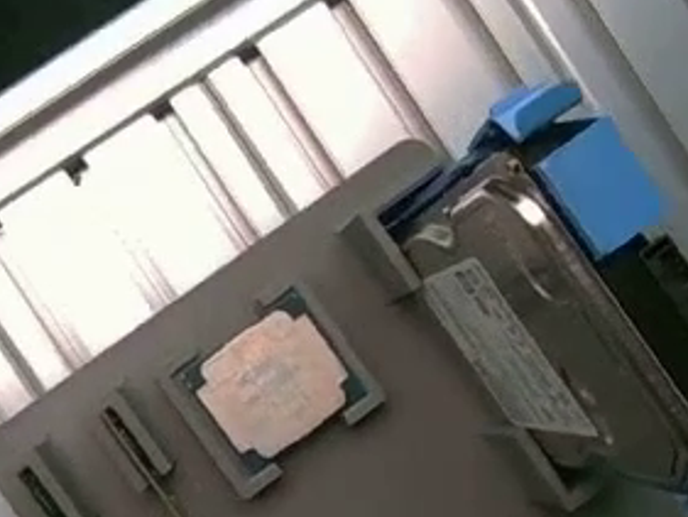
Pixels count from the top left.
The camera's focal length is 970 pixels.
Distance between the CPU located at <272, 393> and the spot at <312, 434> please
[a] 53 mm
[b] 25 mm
b
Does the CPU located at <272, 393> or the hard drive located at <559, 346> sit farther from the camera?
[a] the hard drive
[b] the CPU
b
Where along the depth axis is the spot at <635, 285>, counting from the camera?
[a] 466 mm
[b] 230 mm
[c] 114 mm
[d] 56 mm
b
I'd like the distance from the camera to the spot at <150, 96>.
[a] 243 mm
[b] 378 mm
b
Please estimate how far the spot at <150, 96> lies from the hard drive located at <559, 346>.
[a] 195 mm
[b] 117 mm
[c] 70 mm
a
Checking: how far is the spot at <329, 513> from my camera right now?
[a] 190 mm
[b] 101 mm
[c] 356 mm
c
